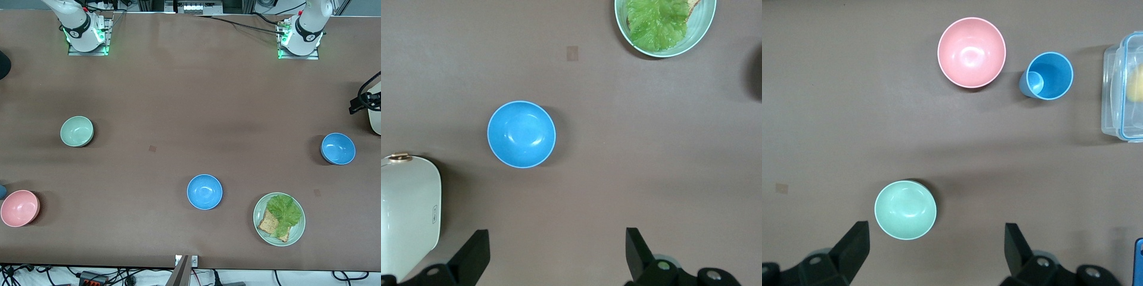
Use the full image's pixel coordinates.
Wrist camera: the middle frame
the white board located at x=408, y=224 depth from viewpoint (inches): 16.5
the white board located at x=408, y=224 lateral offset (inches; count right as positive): -11.5
